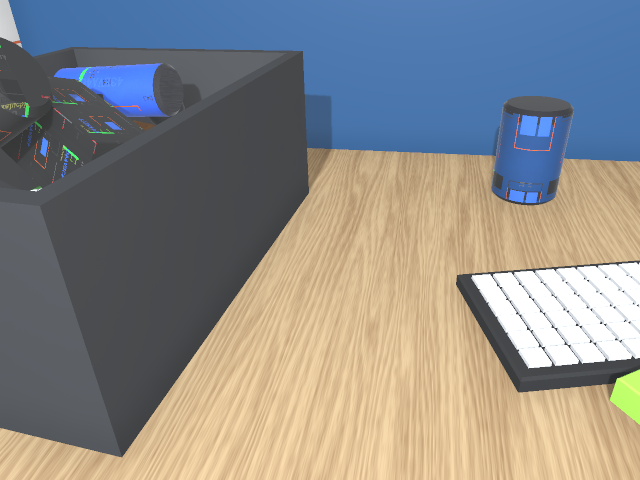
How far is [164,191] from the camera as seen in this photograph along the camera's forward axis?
12.97 inches

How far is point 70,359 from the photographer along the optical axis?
28.1cm

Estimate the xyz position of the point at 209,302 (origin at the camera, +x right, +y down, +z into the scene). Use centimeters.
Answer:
(-8.7, 4.9, 40.9)

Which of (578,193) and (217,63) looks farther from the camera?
(578,193)

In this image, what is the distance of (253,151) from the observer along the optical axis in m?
0.463

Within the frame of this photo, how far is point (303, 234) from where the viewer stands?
55.6cm

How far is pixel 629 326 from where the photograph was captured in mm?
382

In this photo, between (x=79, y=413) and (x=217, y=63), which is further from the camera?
(x=217, y=63)

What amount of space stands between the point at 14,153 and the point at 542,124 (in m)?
0.520

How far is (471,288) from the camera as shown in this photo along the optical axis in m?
0.435

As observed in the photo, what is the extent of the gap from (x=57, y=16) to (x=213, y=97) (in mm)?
540

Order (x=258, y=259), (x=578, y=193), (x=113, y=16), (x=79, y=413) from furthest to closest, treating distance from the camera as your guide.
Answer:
1. (x=113, y=16)
2. (x=578, y=193)
3. (x=258, y=259)
4. (x=79, y=413)

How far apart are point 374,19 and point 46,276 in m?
0.573

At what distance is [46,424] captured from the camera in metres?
0.321

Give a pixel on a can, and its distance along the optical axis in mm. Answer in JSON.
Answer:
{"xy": [133, 87], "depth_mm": 521}

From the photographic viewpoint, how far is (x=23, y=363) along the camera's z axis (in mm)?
295

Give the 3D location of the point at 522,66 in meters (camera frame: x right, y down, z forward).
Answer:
(0.266, -0.228, 0.680)

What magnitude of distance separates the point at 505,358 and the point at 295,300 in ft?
0.583
